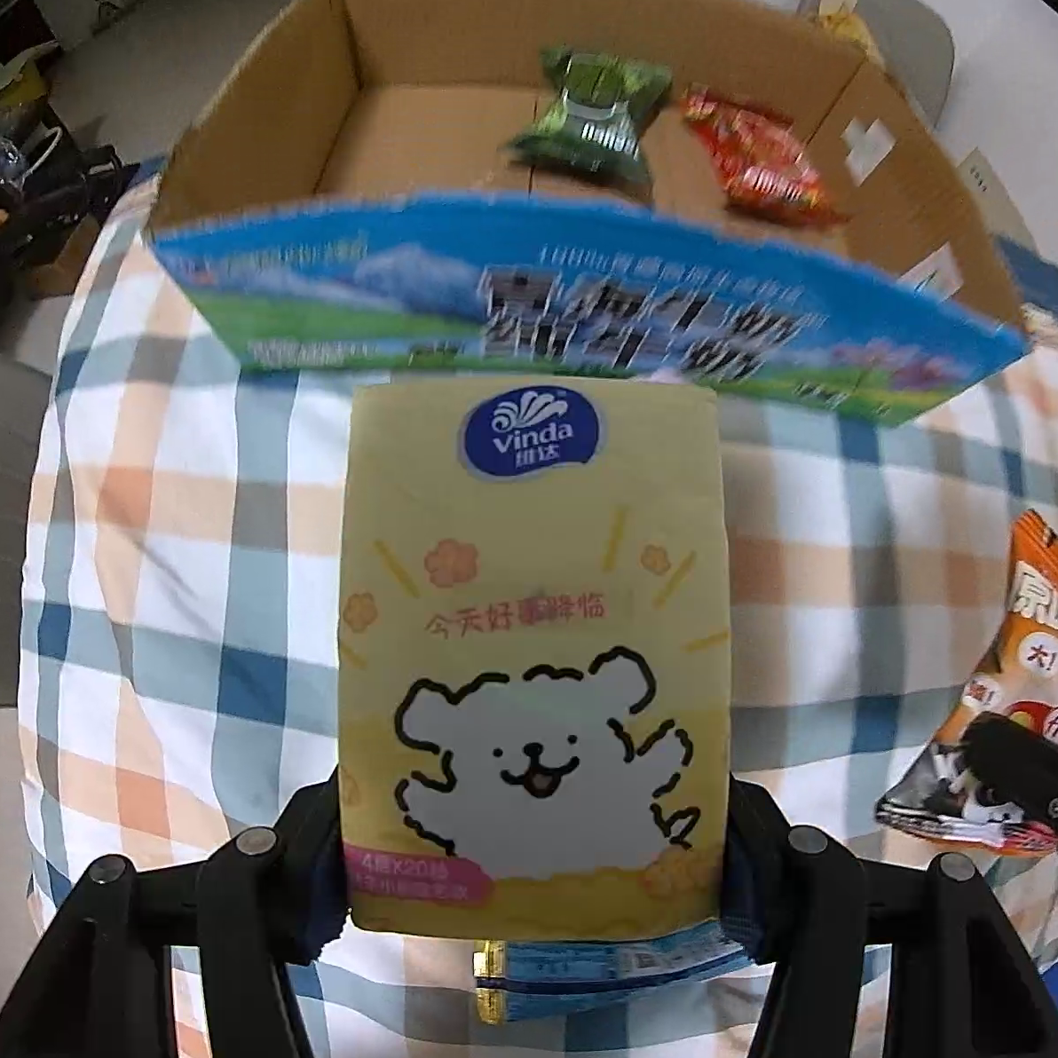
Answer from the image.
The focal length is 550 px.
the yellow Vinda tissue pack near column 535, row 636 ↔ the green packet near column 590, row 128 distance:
28.2 cm
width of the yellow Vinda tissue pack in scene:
6.1 cm
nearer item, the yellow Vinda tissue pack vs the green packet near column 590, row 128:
The yellow Vinda tissue pack
